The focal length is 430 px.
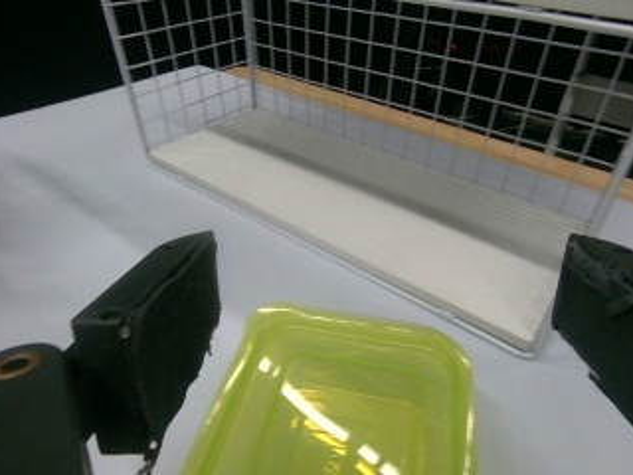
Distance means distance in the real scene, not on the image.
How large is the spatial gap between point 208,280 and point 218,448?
161 mm

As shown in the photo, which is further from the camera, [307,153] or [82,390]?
[307,153]

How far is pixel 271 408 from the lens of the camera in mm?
237

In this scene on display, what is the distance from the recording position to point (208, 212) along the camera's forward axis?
15.28 inches

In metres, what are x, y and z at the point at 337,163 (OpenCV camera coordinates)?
(0.021, -0.074, 0.429)

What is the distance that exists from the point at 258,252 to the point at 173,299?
267 millimetres

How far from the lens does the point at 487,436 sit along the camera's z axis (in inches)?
8.72

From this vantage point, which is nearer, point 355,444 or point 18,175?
point 355,444

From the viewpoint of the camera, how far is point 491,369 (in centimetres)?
25.4

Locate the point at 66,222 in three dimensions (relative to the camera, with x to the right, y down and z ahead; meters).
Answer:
(-0.211, -0.013, 0.376)

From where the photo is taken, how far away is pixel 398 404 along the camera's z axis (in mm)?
237

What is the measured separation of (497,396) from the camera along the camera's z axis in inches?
9.44

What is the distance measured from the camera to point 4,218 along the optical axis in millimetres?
381

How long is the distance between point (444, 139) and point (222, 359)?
0.35 meters

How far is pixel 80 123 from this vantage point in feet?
1.75

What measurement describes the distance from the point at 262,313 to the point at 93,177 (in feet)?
0.86

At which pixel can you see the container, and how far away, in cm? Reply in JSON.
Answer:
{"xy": [351, 406], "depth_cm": 23.7}

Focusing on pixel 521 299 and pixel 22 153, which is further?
pixel 22 153
